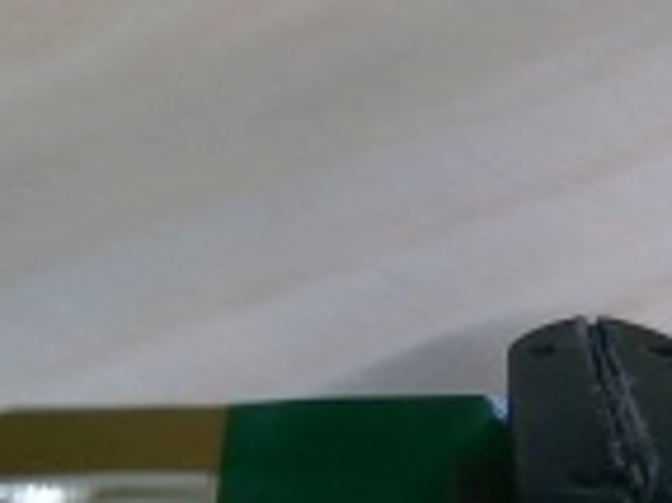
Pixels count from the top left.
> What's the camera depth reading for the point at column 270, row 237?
12.2 centimetres.
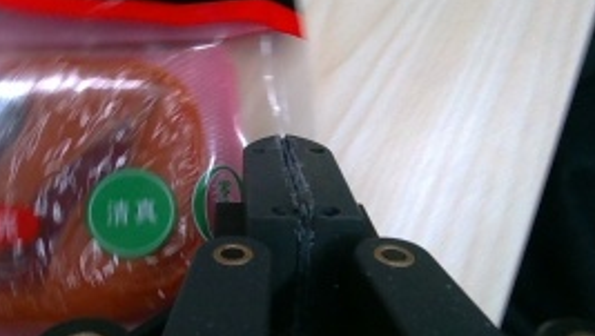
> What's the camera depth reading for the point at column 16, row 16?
11.1 centimetres.
